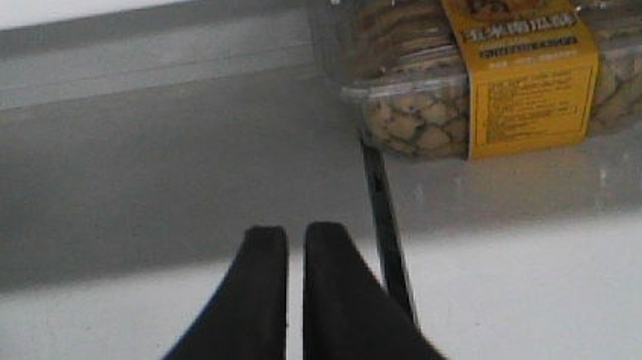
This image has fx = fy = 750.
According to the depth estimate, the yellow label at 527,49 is 43.5 cm from the camera.
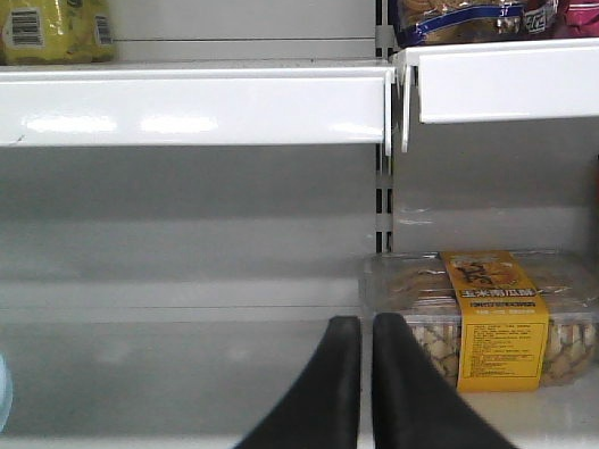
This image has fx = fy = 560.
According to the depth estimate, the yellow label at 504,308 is 47.9 cm from the camera.
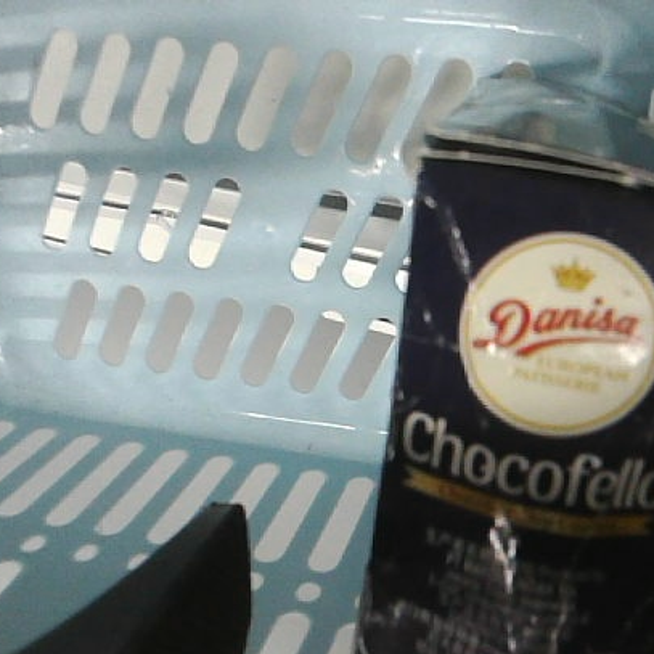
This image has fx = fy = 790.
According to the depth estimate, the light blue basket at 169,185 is 25.5 cm from the camera.
